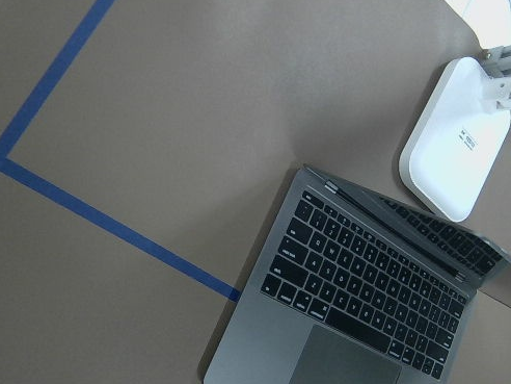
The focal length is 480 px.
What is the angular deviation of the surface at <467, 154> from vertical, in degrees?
87°
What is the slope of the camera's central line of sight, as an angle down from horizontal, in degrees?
59°
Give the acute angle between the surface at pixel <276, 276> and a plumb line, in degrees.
90°
